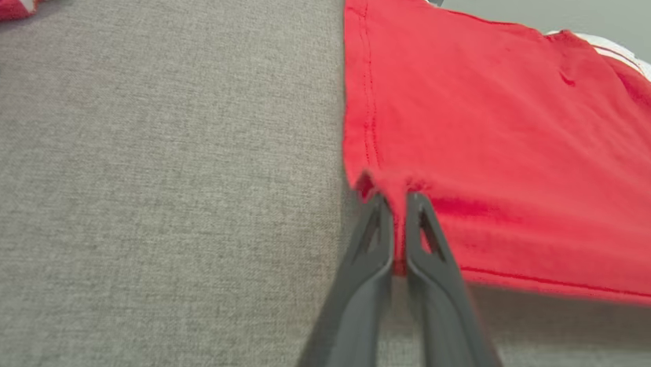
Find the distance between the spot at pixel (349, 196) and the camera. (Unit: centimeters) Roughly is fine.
about 18 centimeters
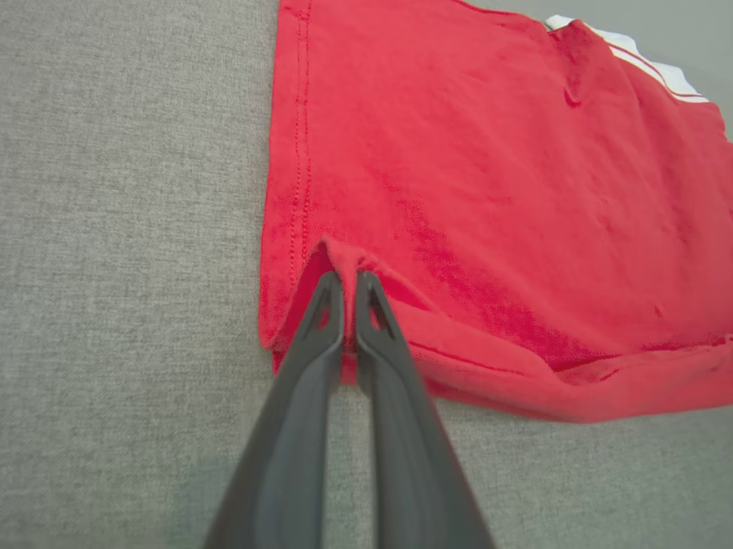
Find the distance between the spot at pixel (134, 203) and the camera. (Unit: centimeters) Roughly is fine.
about 13 centimeters
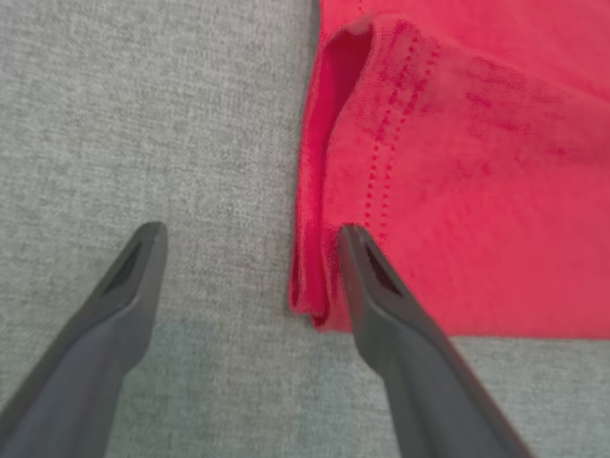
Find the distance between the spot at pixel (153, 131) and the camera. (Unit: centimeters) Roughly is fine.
about 10 centimeters
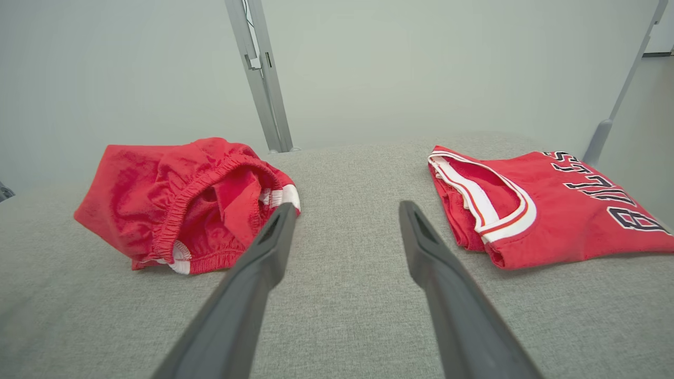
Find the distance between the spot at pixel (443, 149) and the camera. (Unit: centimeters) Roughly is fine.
about 34 centimeters
